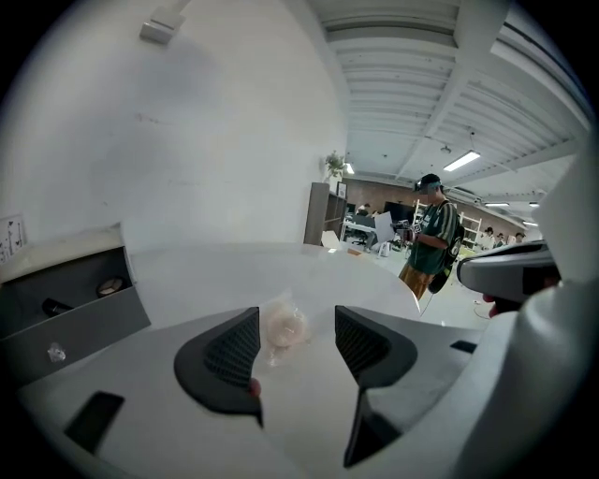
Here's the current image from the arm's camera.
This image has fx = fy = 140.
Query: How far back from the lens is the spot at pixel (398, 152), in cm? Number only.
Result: 258.4
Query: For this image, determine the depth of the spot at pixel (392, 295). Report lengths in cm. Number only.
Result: 24.2
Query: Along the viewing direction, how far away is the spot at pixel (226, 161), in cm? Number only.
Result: 38.3
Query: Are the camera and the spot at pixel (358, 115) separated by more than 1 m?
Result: Yes.
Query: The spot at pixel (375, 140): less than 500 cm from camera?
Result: Yes.
